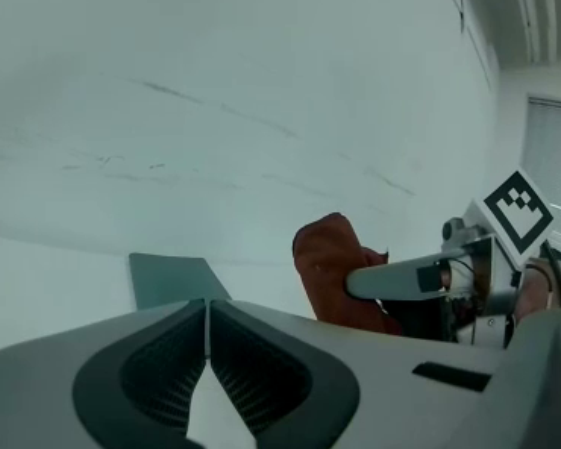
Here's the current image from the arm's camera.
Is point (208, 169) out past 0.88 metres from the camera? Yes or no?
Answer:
no
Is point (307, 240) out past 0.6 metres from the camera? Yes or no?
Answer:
no
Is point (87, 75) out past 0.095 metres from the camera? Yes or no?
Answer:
yes
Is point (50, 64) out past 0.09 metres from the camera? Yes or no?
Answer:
yes
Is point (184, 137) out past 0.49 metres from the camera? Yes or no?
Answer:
no
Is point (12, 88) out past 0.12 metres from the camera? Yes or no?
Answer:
yes
